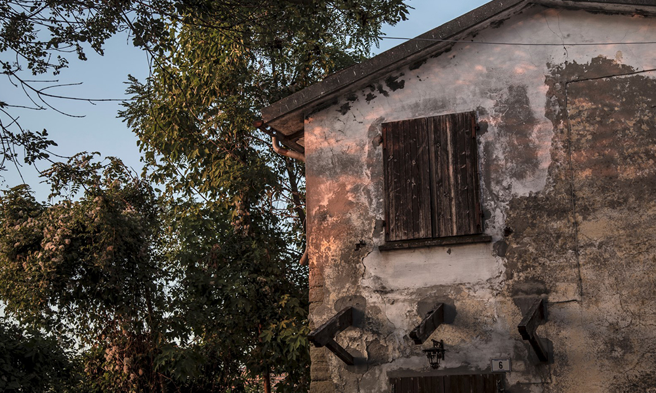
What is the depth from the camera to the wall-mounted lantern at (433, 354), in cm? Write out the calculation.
Edges: (433, 339), (433, 369)
Real size parallel to the image plane ≈ 33.0 cm
Size in the image = 369 - 339 = 30 px
Focal length ≈ 750 px
Distance from the camera = focal length · real size / size in the image = 750 · 33.0 / 30 = 825.0 cm
